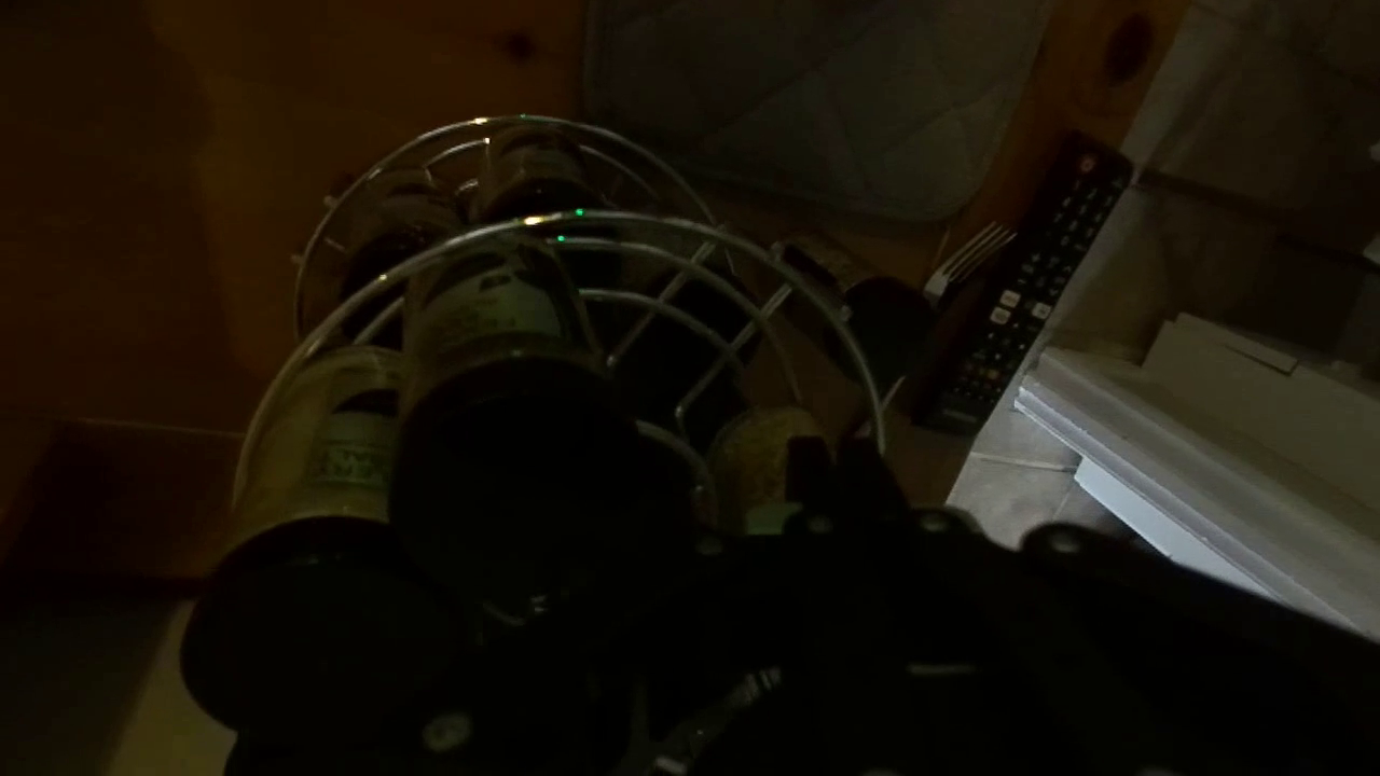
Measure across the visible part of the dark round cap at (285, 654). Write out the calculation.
Physical size ≈ 4.4 cm
Opposite edges: (206, 711), (407, 567)
Apparent size = √((407 - 206)² + (711 - 567)²) = 247 px
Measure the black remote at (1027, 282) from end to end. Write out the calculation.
Physical size ≈ 16.7 cm
Opposite edges: (944, 429), (1106, 146)
Apparent size = √((1106 - 944)² + (429 - 146)²) = 326 px
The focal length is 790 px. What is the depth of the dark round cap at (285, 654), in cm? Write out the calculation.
Depth = focal length × physical size / apparent size = 790 × 4.4 / 247 = 14.1 cm
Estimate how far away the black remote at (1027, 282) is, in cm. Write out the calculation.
Depth = focal length × physical size / apparent size = 790 × 16.7 / 326 = 40.5 cm
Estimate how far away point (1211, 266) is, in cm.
164.4
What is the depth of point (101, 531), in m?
0.354
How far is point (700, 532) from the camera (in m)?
0.121
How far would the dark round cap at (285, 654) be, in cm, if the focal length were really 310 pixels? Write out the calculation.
Depth = focal length × physical size / apparent size = 310 × 4.4 / 247 = 5.5 cm
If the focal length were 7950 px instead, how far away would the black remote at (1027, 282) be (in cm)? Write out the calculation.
Depth = focal length × physical size / apparent size = 7950 × 16.7 / 326 = 407.3 cm
